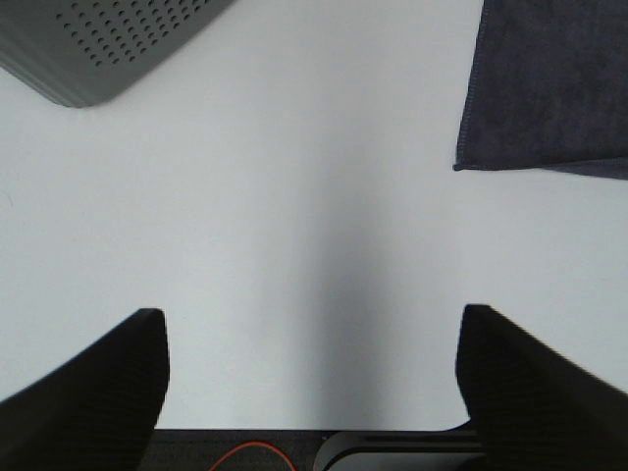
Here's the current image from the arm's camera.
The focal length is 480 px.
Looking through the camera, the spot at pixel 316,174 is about 15.4 inches away.
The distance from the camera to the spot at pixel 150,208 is 15.0 inches.
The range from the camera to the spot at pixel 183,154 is 15.3 inches.
